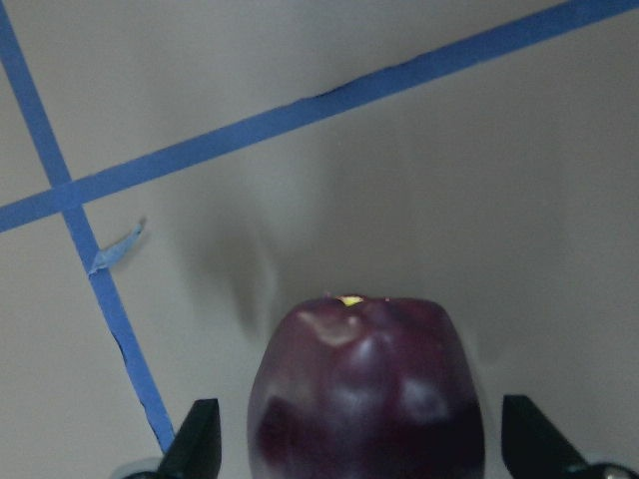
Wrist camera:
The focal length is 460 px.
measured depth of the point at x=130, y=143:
18 cm
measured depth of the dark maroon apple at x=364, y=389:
14 cm
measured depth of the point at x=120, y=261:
19 cm
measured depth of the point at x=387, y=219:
18 cm
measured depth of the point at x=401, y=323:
15 cm
